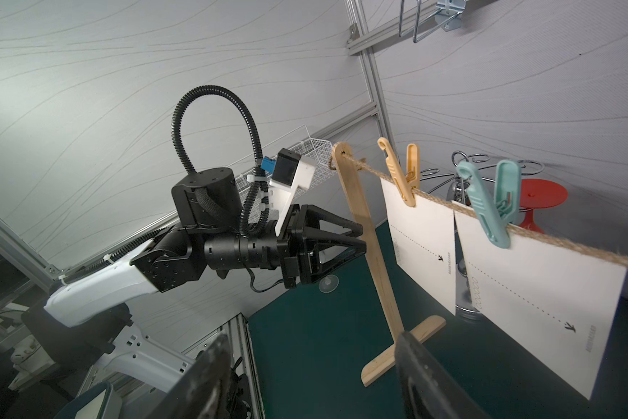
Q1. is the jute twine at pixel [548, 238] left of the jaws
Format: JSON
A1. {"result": false}

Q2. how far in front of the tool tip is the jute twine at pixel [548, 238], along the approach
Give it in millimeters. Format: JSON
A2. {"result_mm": 83}

